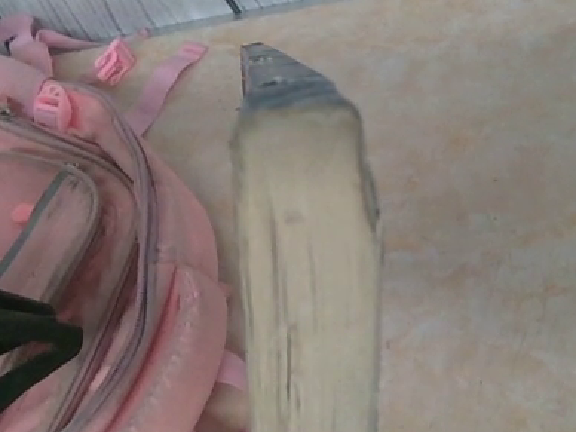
### Taking depth into account, what's the distance between point 489,174 and point 524,420 in meters? Just the number.
0.165

### Which is further into the scene, point 260,30 or point 426,351?
point 260,30

### Distance, point 260,30 to point 426,351 in meters? Just the number.
0.310

